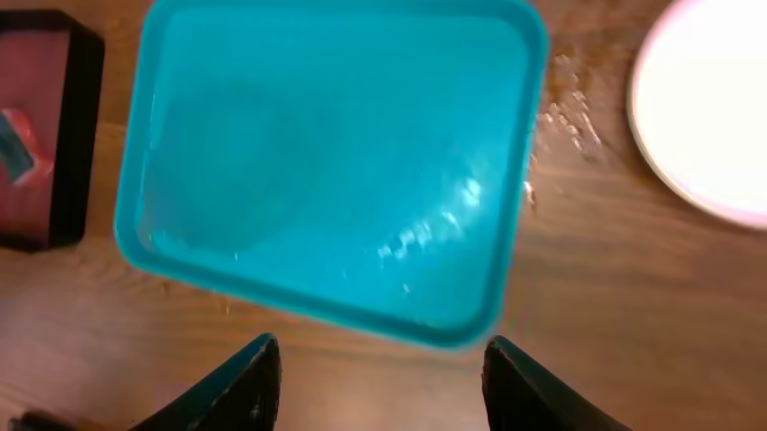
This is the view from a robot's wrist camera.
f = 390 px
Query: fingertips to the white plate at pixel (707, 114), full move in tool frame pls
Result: right 9.3 inches, up 0.8 inches, forward 8.4 inches
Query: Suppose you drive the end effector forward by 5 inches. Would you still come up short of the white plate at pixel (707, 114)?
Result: yes
